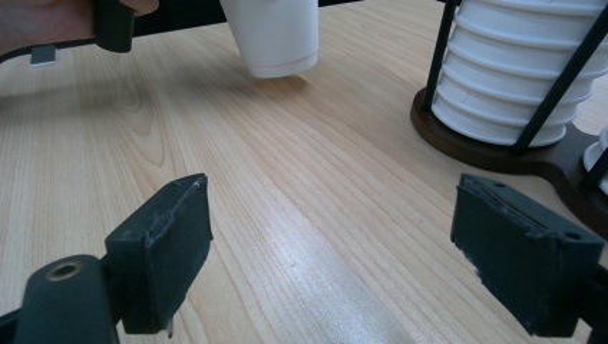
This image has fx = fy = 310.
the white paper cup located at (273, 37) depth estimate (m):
0.227
